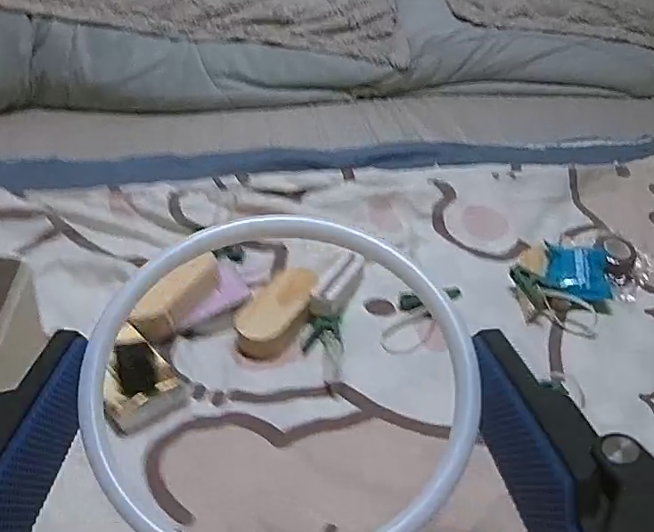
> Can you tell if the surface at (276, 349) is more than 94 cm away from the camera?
No
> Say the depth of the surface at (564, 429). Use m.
0.080 m
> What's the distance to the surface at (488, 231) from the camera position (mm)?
529 mm
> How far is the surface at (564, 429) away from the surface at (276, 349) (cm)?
34.1 cm
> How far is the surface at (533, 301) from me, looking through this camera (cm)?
44.0 cm
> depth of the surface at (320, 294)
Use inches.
16.9 in
